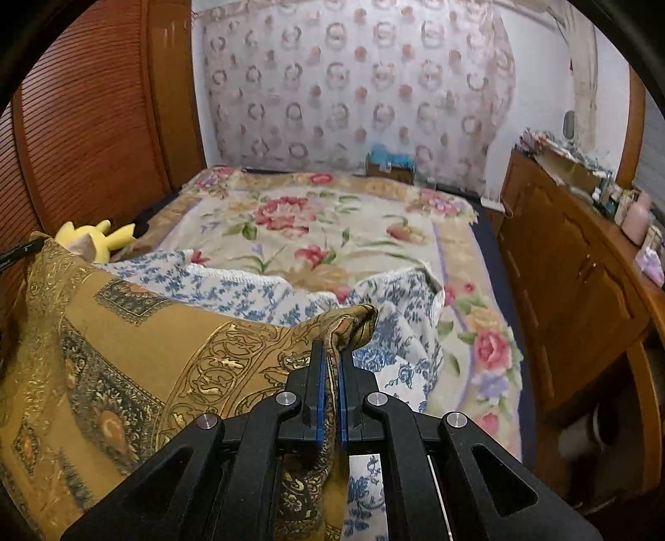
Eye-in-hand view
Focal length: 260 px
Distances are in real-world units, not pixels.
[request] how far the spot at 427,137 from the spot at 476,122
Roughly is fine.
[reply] About 37 cm.
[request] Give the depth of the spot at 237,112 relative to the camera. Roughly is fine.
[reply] About 158 cm.
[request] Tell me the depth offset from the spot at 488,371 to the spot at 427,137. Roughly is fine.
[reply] About 96 cm.
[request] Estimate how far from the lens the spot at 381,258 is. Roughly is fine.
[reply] About 76 cm.
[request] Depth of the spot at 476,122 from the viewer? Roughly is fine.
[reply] About 125 cm.
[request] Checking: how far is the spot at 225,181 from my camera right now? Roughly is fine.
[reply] About 115 cm.
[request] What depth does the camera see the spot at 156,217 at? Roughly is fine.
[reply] About 90 cm.
